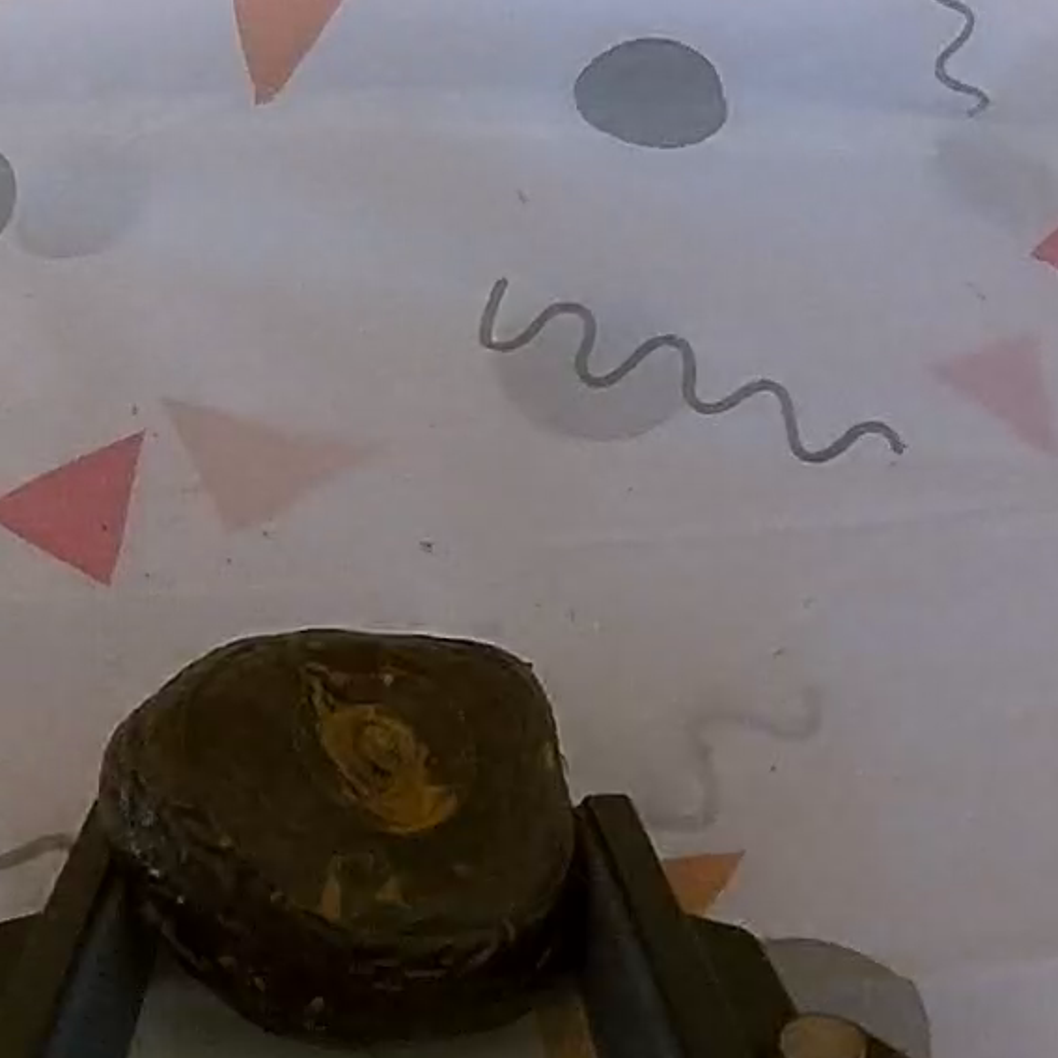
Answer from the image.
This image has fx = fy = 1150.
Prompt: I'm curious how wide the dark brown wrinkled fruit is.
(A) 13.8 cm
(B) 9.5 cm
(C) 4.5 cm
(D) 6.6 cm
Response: C

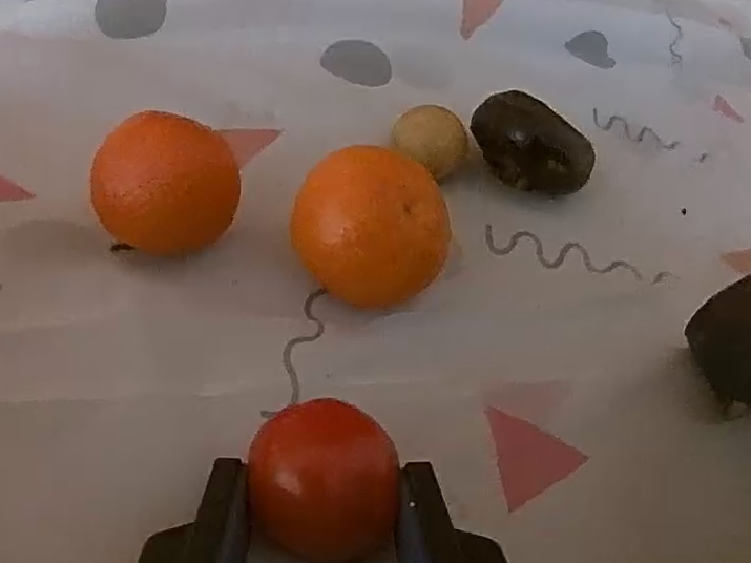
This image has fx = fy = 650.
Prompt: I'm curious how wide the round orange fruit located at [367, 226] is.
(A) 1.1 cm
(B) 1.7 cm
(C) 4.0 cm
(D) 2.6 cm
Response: C

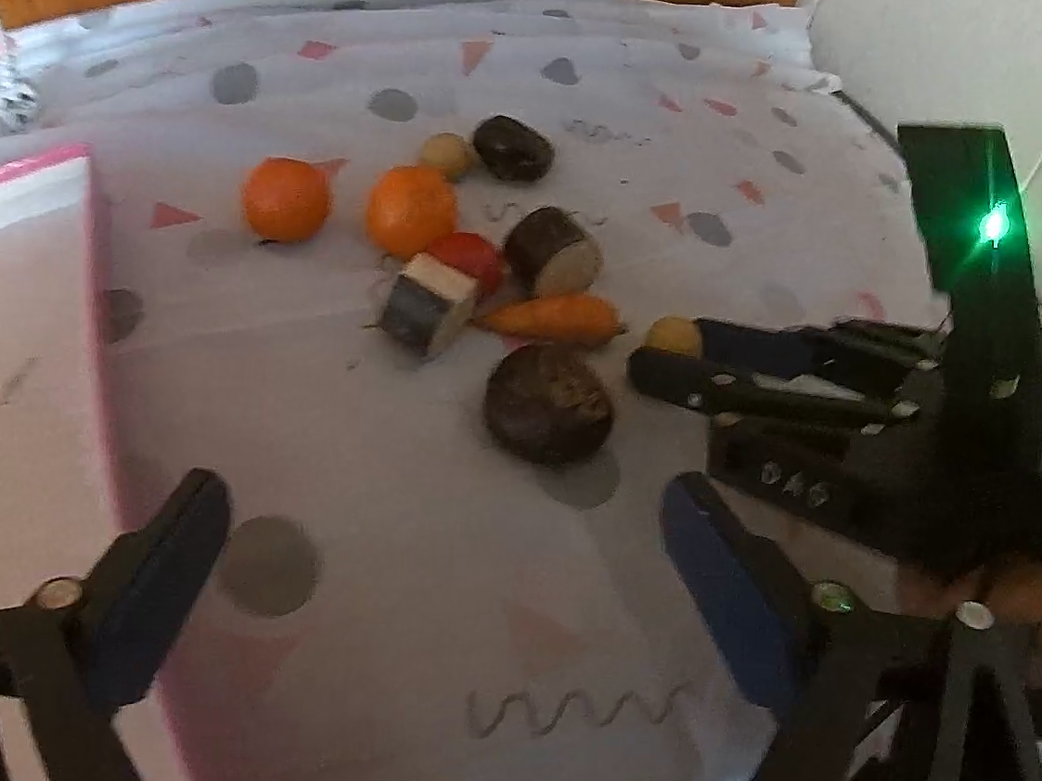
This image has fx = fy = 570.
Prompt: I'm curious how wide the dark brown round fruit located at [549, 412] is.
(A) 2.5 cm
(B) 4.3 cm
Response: B

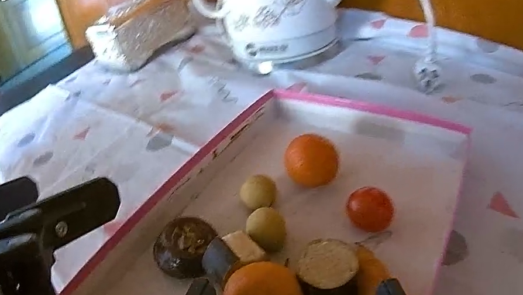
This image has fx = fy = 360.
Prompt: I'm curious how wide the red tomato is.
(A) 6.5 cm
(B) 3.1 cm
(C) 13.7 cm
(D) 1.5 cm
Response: B

